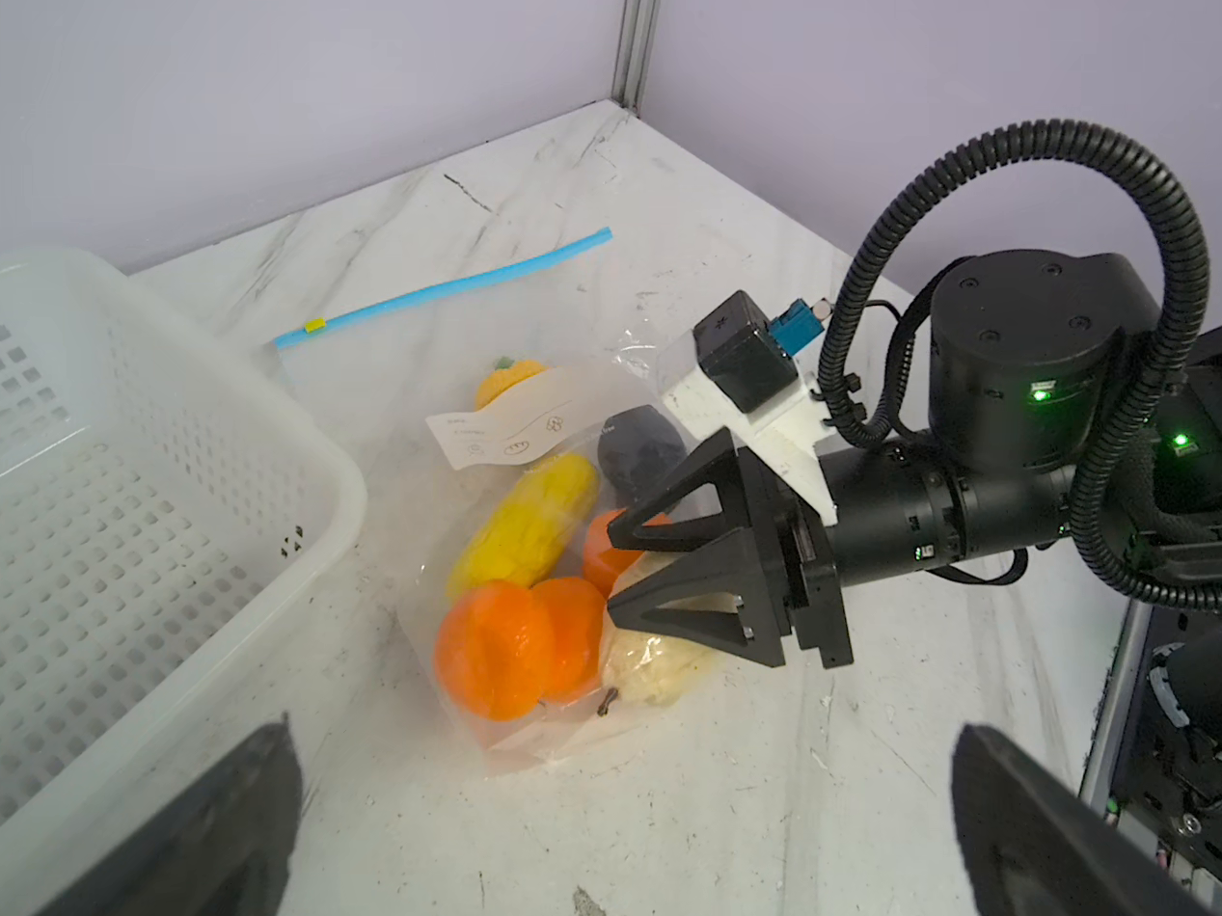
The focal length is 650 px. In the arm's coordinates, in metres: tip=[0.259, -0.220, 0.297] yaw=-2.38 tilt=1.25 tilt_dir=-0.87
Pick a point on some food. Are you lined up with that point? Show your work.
Food: pixel (491, 655)
Spot straight below the gripper: below the picture
Gap right in the picture ≈ -0.027 m
Gap up in the picture ≈ 0.107 m
Picture right, in the arm's axes = (cos(yaw), sin(yaw)) = (cos(-2.38), sin(-2.38)) = (-0.724, -0.690)
Picture up, in the arm's axes = (-sin(yaw), cos(yaw)) = (0.690, -0.724)
Move = gap right × picture right + gap up × picture up = -0.027 × (-0.724, -0.690) + 0.107 × (0.690, -0.724) = (0.093, -0.059) m
New position = tip + move = (0.259, -0.220) + (0.093, -0.059) = (0.352, -0.279) m
Length of the move = √(0.093² + (-0.059)²) = 0.110 m
Lined up (within 0.02 m)? 0.110 ≥ 0.02, so no
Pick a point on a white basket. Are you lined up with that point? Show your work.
White basket: pixel (35, 506)
Spot straight below the gripper: below the picture
Gap right in the picture ≈ -0.296 m
Gap up in the picture ≈ 0.194 m
Picture right, in the arm's axes = (cos(yaw), sin(yaw)) = (cos(-2.38), sin(-2.38)) = (-0.724, -0.690)
Picture up, in the arm's axes = (-sin(yaw), cos(yaw)) = (0.690, -0.724)
Move = gap right × picture right + gap up × picture up = -0.296 × (-0.724, -0.690) + 0.194 × (0.690, -0.724) = (0.348, 0.064) m
New position = tip + move = (0.259, -0.220) + (0.348, 0.064) = (0.607, -0.156) m
Length of the move = √(0.348² + 0.064²) = 0.354 m
Lined up (within 0.02 m)? 0.354 ≥ 0.02, so no
